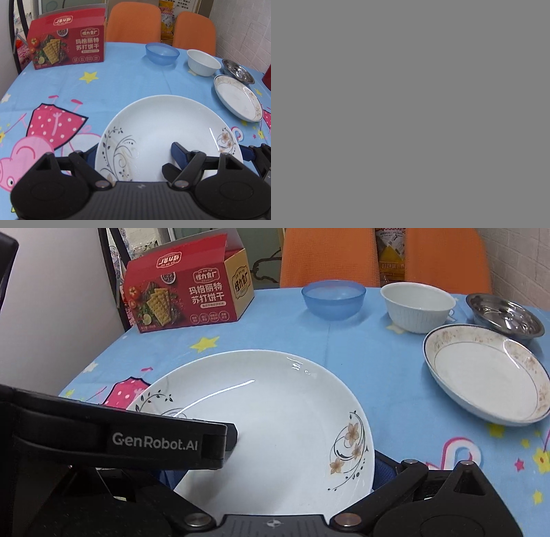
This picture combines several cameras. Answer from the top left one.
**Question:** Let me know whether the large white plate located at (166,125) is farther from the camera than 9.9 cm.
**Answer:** Yes.

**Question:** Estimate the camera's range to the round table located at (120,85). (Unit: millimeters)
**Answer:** About 289 mm from the camera.

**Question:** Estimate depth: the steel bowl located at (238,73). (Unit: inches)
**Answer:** Maybe 14.8 in.

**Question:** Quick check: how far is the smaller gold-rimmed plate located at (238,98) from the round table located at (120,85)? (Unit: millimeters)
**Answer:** I'd say 332 mm.

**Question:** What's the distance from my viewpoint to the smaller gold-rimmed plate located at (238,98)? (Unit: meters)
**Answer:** It's 0.308 m away.

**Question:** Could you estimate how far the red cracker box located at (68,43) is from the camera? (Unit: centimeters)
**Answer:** 28.9 cm from the camera.

